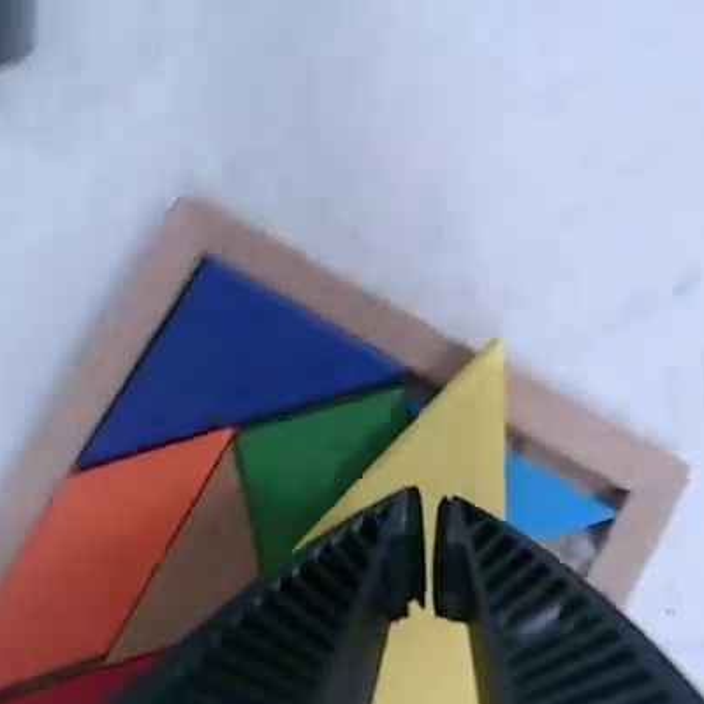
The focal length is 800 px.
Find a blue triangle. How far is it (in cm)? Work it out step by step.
Position in the image: (242, 356)
Edges: (200, 268), (242, 424)
Apparent span = √((242 − 200)² + (424 − 268)²) = 162 px
Actual span ≈ 3.7 cm
Distance = focal length × actual span ÷ apparent span = 800 × 3.7 ÷ 162 = 18.3 cm
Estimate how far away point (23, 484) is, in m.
0.171
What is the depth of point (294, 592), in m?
0.108
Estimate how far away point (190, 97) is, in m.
0.196
